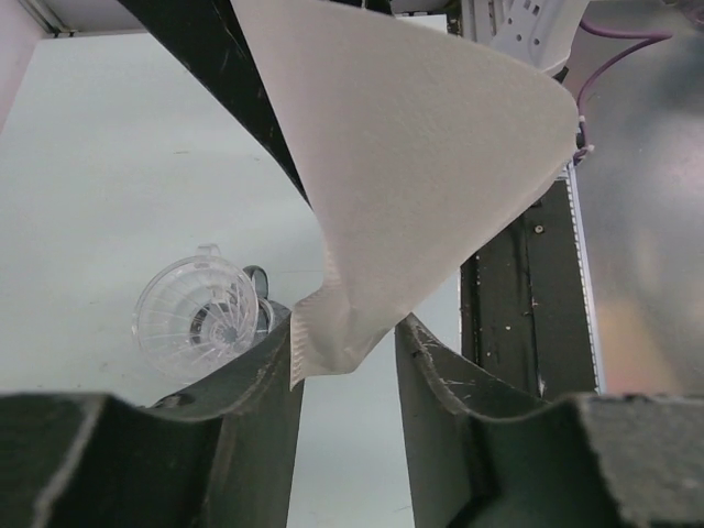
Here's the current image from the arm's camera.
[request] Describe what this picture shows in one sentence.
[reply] Dark gripper fingers hold a white paper filter by its crimped edge above a pale work surface, with a clear ribbed dripper standing below.
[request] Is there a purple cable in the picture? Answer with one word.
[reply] Yes
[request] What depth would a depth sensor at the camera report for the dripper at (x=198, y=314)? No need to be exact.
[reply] 0.40 meters
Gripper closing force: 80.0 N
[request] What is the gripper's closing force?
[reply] 80.0 N
